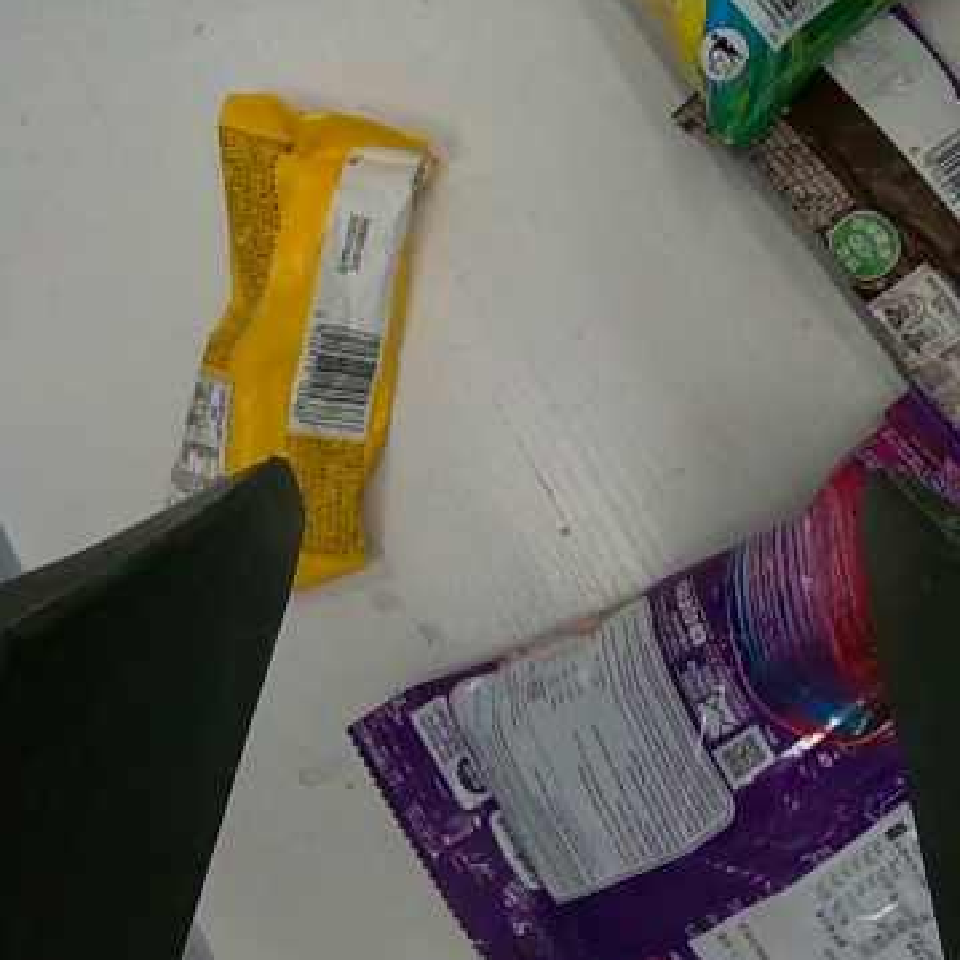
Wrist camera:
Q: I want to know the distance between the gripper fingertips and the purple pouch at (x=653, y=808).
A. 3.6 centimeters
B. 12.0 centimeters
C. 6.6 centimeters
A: B. 12.0 centimeters
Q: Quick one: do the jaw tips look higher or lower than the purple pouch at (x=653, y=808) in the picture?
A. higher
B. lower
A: A. higher
